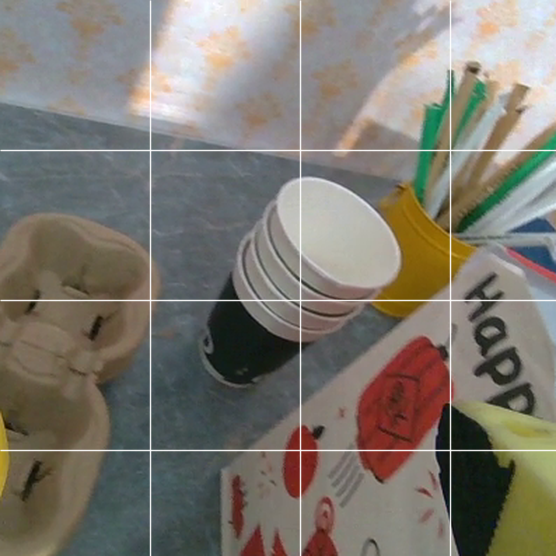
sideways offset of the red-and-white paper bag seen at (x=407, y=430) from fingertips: 2.9 inches to the right
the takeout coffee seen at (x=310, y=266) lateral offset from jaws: 2.0 inches to the right
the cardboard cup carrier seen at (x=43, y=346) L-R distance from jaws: 3.9 inches to the left
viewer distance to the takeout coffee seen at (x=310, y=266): 12.2 inches
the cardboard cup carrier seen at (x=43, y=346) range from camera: 12.4 inches
